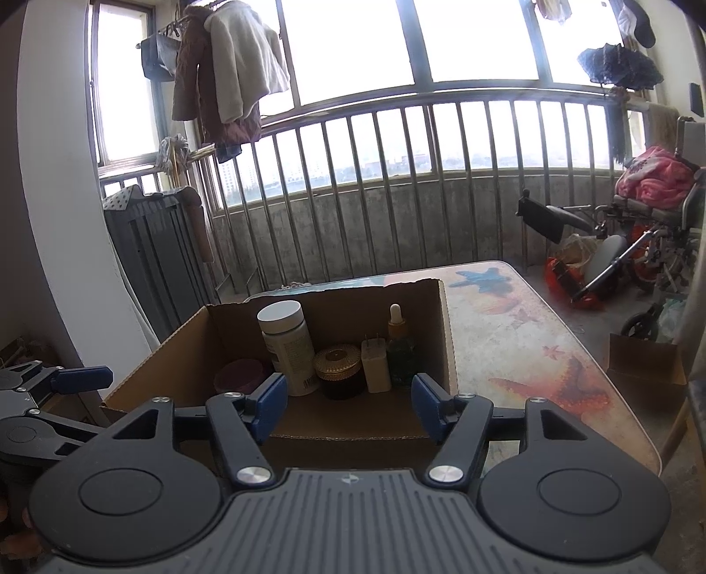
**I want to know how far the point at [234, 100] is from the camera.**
105.6 centimeters

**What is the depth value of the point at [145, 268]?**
106.1 centimeters

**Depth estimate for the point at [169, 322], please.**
117.3 centimeters

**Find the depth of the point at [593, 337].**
100.8 centimeters

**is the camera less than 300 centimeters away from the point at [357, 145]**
Yes

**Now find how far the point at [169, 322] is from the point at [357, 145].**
125.6 centimeters

